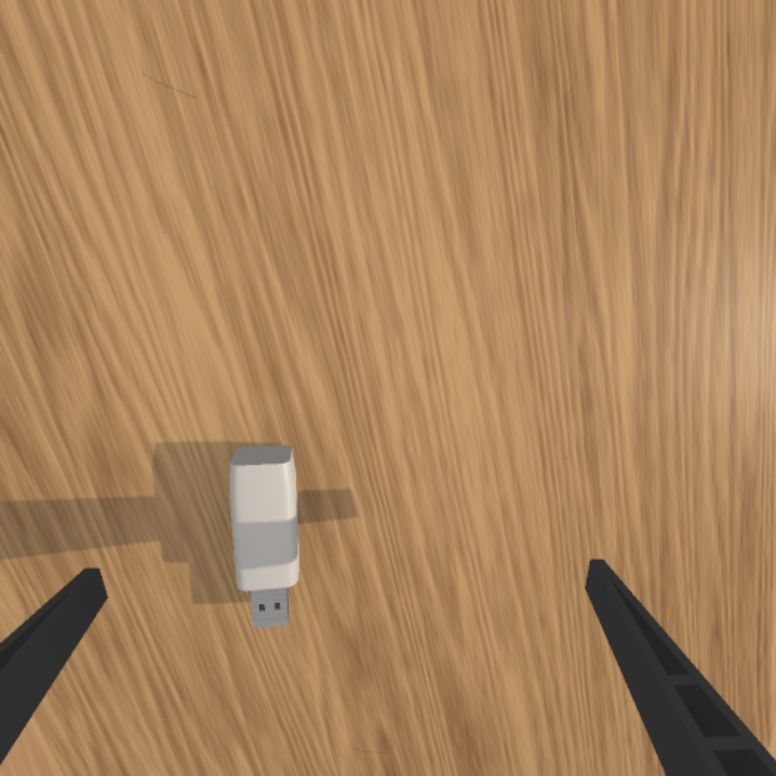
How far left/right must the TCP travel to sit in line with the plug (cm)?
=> 1.9 centimeters to the left.
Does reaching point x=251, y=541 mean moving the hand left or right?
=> Left.
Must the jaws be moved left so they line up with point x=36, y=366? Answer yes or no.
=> Yes.
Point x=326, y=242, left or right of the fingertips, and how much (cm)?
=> 0.5 centimeters to the left.
